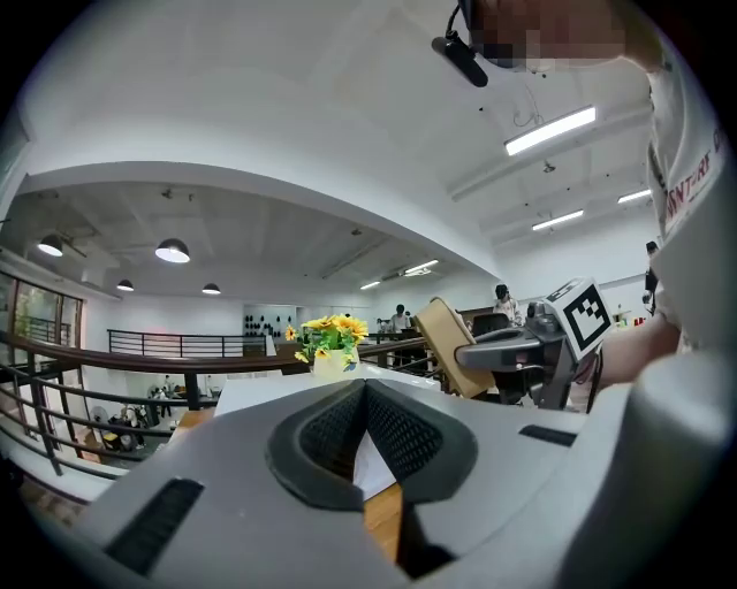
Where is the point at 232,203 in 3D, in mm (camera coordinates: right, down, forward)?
(-2332, -1584, 2334)

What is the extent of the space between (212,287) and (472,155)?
633.5cm

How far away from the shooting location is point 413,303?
5.734 metres

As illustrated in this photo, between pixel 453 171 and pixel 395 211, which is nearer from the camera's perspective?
pixel 395 211

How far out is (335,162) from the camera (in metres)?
1.299

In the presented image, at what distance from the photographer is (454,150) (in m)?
2.037

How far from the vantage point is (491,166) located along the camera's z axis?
2186mm

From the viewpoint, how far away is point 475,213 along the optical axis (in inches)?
130.52

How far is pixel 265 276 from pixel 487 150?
6.055 metres

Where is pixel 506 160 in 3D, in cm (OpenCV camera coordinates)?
(227.2, -221.9, 197.2)

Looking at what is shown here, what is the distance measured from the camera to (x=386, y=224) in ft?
5.254

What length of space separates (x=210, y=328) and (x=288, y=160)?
541.6 cm

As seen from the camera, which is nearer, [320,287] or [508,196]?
[508,196]

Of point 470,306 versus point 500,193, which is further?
point 470,306

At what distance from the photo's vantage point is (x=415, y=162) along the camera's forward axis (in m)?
2.235

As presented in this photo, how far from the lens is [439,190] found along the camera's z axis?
8.359 ft

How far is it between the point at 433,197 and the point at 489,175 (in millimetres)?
1179
